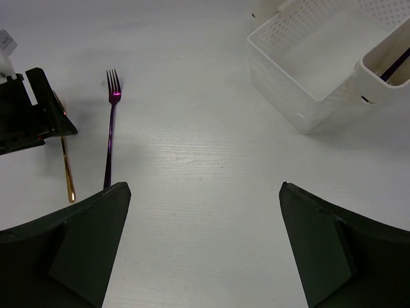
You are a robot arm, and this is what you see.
* **the attached cup located at column 379, row 82 distance (gripper tips) (cm):** 19.1
* **fingertips → the purple fork located at column 111, row 134 (cm):** 31.9
